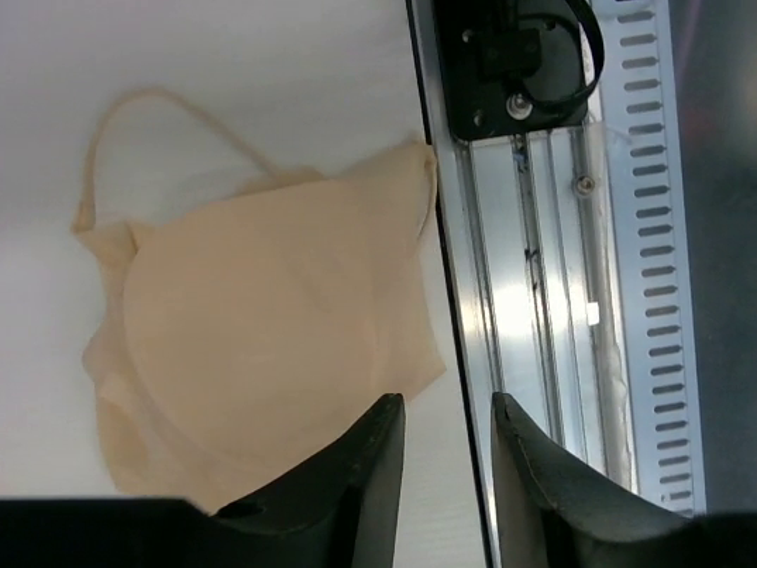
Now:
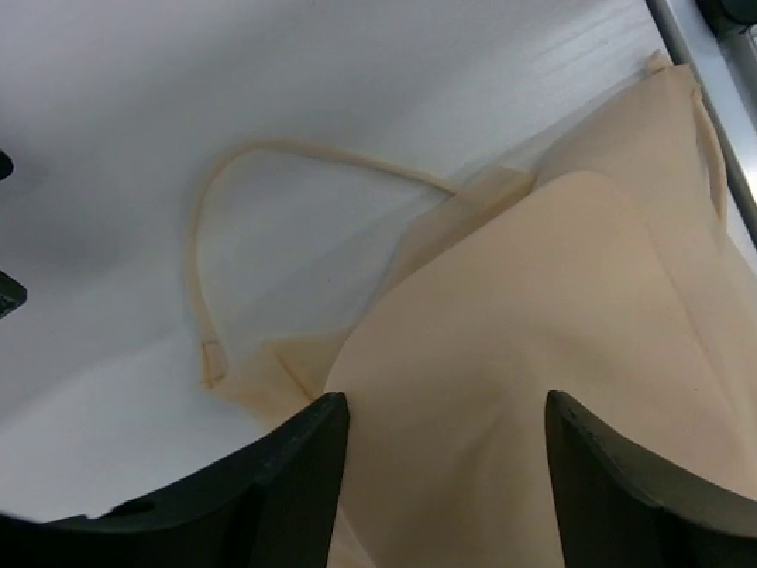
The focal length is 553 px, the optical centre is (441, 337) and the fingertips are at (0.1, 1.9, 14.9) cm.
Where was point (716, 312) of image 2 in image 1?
[395, 292]
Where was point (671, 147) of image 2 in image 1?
[405, 189]
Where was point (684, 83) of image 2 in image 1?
[425, 156]
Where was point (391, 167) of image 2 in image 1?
[242, 141]
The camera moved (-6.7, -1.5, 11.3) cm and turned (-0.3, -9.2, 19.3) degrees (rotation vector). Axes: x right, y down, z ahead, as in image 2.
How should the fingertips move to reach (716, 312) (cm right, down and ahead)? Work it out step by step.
In image 1: (395, 292)
Lens distortion: small
Without the rotation = (395, 292) rotated by (0.3, 9.2, -19.3) degrees = (470, 292)
Parallax in x = 470 - 716 = -246 px
Pixels from centre = 470 - 441 = 29 px
Depth = (focal length * move right - pixels from centre * move ahead) / parallax = (553 * (-6.7) - 29 * 11.3) / (-246) = (-3705.1 - 327.7) / (-246) = -4032.8 / (-246) = 16.4 cm
Right of the camera: about 8.3 cm
Down from the camera: about -0.8 cm
Offset = (right, down, depth) - fingertips = (8.3, -0.8, 16.4) - (0.1, 1.9, 14.9) = (8.2, -2.7, 1.5) cm
If I closed now, would that point be between the fingertips? no
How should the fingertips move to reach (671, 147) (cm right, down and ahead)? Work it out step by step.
In image 1: (405, 189)
Lens distortion: small
Without the rotation = (405, 189) rotated by (0.3, 9.2, -19.3) degrees = (445, 192)
Parallax in x = 445 - 671 = -226 px
Pixels from centre = 445 - 441 = 4 px
Depth = (focal length * move right - pixels from centre * move ahead) / parallax = (553 * (-6.7) - 4 * 11.3) / (-226) = (-3705.1 - 45.2) / (-226) = -3750.3 / (-226) = 16.6 cm
Right of the camera = (x - centre x) * depth / focal length = (671 - 441) * 16.6 / 553 = 6.9 cm
Down from the camera = (y - centre y) * depth / focal length = (147 - 337) * 16.6 / 553 = -5.7 cm
Offset = (right, down, depth) - fingertips = (6.9, -5.7, 16.6) - (0.1, 1.9, 14.9) = (6.8, -7.6, 1.7) cm
If I closed now, would that point be between the fingertips? no
